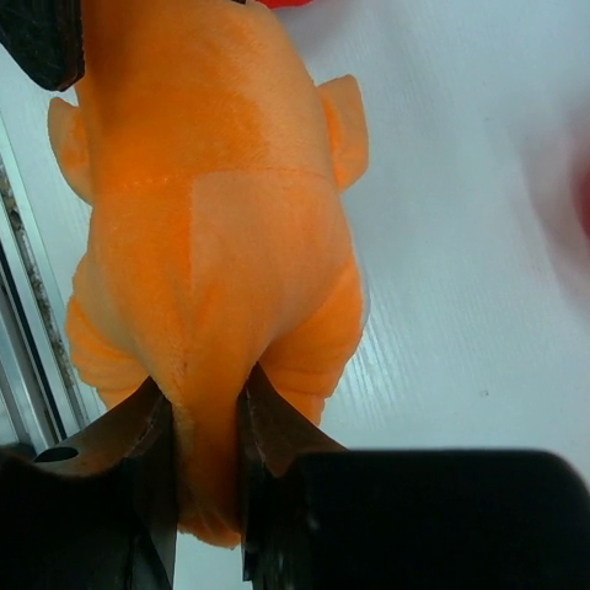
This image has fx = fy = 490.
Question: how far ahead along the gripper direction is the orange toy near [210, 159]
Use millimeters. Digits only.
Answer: 22

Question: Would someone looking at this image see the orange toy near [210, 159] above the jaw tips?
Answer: yes

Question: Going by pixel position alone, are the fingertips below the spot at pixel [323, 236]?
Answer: yes

